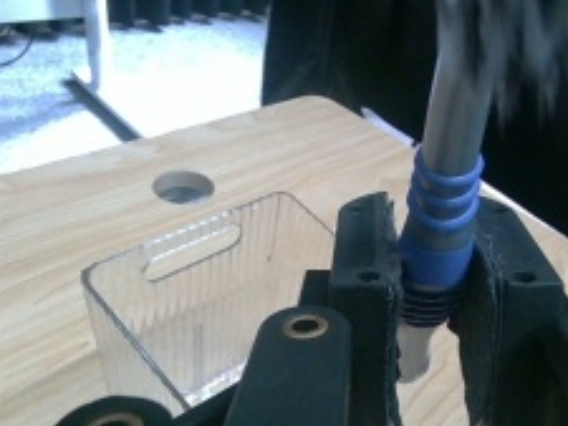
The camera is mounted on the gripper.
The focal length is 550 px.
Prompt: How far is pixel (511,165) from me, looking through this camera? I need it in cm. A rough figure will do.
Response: The depth is 135cm.

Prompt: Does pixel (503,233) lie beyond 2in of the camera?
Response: Yes

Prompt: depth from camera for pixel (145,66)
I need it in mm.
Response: Close to 2066mm.

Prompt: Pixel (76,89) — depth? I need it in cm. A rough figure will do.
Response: I'd estimate 187cm.

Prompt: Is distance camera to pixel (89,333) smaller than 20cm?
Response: No

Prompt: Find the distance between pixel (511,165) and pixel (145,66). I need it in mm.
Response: That's roughly 1346mm.

